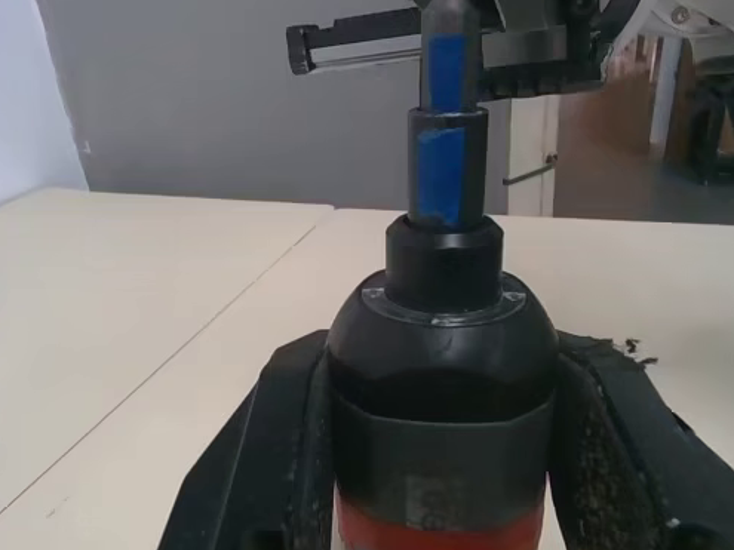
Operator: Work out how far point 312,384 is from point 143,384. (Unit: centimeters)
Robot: Estimated: 28.7 cm.
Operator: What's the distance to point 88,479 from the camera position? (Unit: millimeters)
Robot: The depth is 264 mm.
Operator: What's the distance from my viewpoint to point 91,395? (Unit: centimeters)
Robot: 32.5 cm.
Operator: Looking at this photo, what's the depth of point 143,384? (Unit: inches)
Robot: 13.1 in, roughly.
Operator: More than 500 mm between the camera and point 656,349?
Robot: no
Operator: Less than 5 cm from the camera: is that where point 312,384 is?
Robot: no
